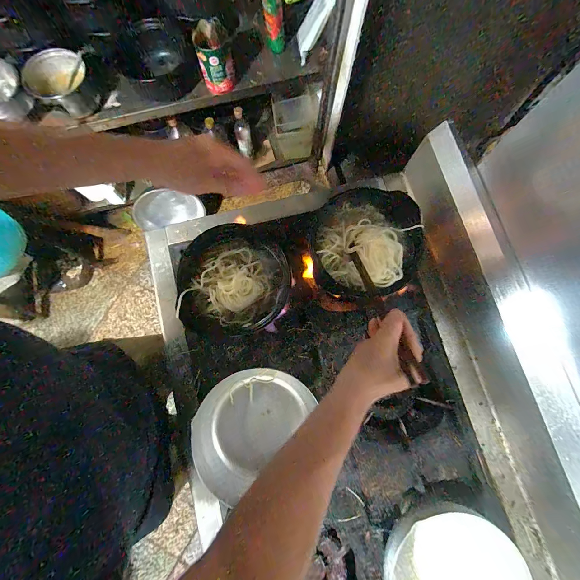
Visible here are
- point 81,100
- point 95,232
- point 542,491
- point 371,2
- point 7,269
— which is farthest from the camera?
point 95,232

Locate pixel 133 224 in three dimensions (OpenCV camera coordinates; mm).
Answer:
(-785, -328, 1433)

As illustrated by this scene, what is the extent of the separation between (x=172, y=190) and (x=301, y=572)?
4.448ft

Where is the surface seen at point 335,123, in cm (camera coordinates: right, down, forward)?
(18.6, -67.5, 115.8)

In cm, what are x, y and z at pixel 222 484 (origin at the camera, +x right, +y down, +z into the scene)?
(-12.1, 35.1, 51.3)

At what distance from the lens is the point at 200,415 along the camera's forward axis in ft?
1.83

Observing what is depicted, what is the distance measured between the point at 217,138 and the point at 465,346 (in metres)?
1.19

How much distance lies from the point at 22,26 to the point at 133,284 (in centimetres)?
95.7

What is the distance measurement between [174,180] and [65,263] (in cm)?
72.4

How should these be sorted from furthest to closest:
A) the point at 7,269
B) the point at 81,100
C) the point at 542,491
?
the point at 7,269 > the point at 81,100 > the point at 542,491

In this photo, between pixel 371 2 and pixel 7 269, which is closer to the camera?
pixel 371 2

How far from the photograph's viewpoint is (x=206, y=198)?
53.89 inches

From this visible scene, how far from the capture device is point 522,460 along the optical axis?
1.912ft

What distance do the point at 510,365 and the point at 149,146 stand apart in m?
1.33

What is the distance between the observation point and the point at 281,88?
1.06 m

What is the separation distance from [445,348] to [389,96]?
2.938 feet

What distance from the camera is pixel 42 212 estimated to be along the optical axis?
129.6 cm

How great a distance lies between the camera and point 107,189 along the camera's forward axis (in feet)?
4.00

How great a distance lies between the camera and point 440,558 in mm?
582

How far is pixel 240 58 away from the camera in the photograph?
94.9cm

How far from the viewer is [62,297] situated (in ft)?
4.57

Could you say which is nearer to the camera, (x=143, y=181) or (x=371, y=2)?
(x=371, y=2)

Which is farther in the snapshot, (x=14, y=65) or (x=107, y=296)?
(x=107, y=296)
